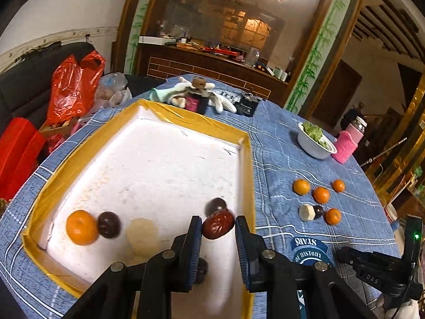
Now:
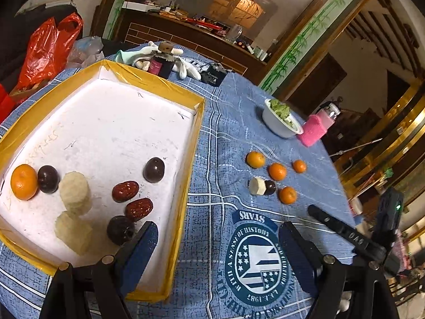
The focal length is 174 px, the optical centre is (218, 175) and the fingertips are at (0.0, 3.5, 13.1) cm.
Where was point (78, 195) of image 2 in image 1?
[148, 241]
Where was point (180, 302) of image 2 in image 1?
out of view
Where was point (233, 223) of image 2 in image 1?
[292, 250]
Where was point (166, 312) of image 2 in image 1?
out of view
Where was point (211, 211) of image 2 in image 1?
[273, 242]
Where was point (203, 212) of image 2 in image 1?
[266, 244]
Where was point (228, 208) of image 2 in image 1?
[287, 238]
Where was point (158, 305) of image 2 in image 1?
out of view
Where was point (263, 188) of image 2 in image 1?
[313, 214]
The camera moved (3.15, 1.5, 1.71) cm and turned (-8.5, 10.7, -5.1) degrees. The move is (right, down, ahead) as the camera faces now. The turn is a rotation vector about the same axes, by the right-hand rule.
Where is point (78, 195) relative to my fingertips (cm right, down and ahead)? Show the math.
In image 1: (148, 241)
Lens distortion: too large to triangulate
Depth ≈ 11.4 cm
Right of the camera ≈ -12.3 cm
Down from the camera ≈ 1.7 cm
From the fingertips = (right, down, depth) - fingertips = (-12.3, 1.7, 11.4) - (0.0, 3.5, 13.1) = (-12.3, -1.8, -1.7) cm
If I closed now, would that point be between the fingertips? no
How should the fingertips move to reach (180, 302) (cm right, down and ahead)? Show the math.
In image 1: out of view, so can't triangulate
Depth ≈ 12.6 cm
Right of the camera ≈ -3.5 cm
Down from the camera ≈ 11.7 cm
From the fingertips = (right, down, depth) - fingertips = (-3.5, 11.7, 12.6) - (0.0, 3.5, 13.1) = (-3.5, 8.2, -0.5) cm
If I closed now, would that point be between the fingertips? no
